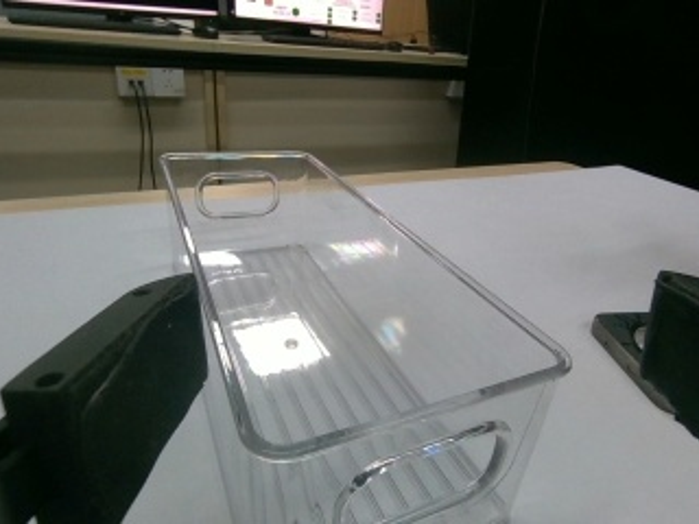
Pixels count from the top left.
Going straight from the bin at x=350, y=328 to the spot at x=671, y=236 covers 362 mm.
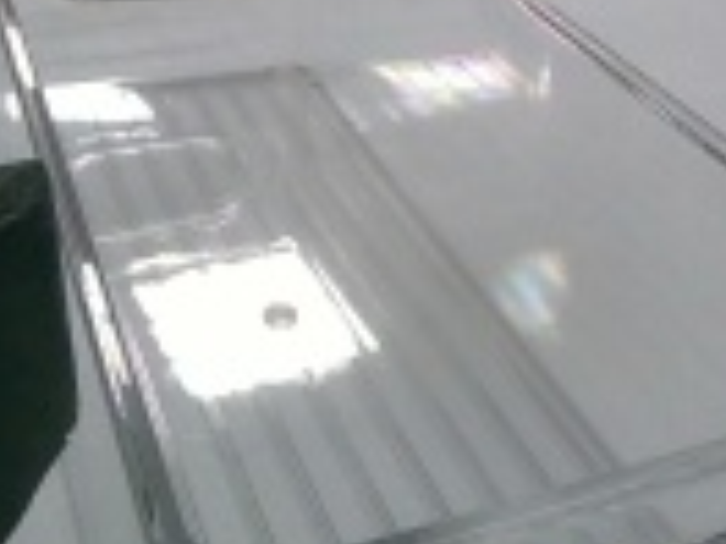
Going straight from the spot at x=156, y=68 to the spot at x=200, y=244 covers 84 mm.
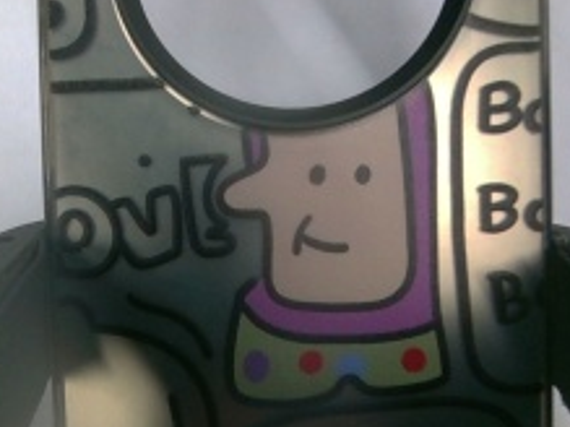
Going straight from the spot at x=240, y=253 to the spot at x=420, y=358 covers 28 mm.
